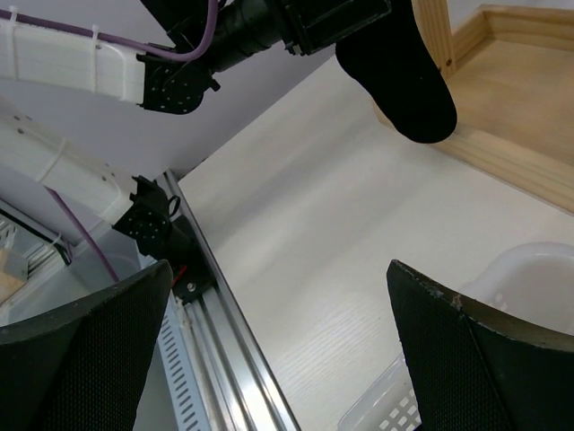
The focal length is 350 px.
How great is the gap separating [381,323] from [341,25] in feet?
0.982

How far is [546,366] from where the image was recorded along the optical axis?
6.0 cm

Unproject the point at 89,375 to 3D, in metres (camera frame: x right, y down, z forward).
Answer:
(-0.050, 0.039, 0.087)

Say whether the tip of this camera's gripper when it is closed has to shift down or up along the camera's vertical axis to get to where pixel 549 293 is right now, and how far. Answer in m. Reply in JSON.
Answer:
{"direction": "down", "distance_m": 0.035}

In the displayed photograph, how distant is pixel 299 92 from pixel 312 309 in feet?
1.665

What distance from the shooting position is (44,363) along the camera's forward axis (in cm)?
7.1

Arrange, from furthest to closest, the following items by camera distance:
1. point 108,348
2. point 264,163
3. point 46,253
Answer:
point 46,253 > point 264,163 > point 108,348

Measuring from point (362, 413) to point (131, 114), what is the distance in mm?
718

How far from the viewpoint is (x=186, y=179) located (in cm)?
76.5

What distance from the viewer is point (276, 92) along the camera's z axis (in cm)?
85.1

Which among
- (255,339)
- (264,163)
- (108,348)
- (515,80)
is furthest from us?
(264,163)

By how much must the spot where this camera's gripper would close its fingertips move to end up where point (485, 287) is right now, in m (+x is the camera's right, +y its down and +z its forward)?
(0.147, 0.030, 0.102)

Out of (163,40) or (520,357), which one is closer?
(520,357)

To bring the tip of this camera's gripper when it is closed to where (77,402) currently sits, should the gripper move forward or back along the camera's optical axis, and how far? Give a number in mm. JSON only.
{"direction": "back", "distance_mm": 67}

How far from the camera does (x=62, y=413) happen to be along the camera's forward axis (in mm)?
77

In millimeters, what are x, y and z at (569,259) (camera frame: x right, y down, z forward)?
(192, 28, 237)

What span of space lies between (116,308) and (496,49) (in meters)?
0.646

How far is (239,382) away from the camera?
0.413 m

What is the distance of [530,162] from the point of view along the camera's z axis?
1.149 ft

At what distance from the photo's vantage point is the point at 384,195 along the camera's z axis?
18.95 inches

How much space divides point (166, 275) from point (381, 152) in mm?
453

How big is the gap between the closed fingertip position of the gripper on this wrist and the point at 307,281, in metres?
0.314

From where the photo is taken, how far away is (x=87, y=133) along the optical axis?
0.716m

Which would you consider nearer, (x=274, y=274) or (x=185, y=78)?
(x=185, y=78)

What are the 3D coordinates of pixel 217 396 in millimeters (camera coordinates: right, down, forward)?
(-83, 212, 416)

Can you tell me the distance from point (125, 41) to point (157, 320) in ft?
1.155

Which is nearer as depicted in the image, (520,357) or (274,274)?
(520,357)
